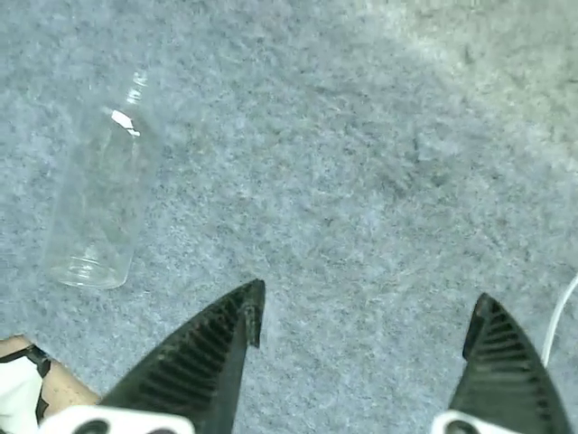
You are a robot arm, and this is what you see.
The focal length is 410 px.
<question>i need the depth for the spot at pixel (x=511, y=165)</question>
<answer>~22.0 cm</answer>
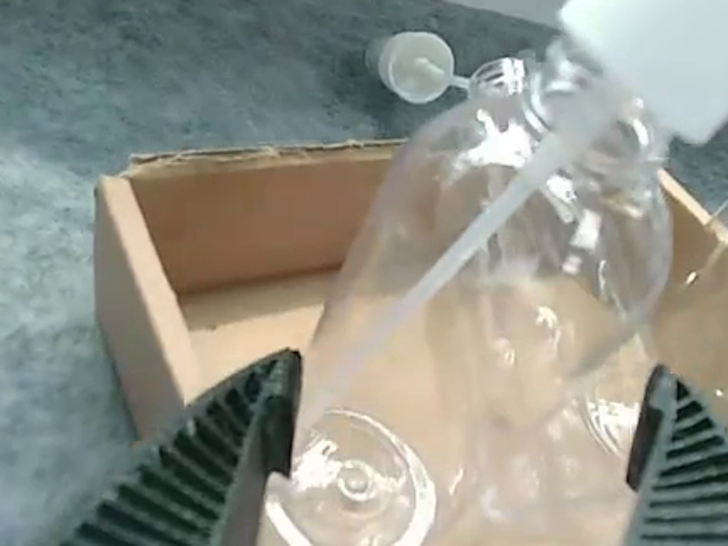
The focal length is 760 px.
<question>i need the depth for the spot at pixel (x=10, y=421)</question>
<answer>~15.3 cm</answer>
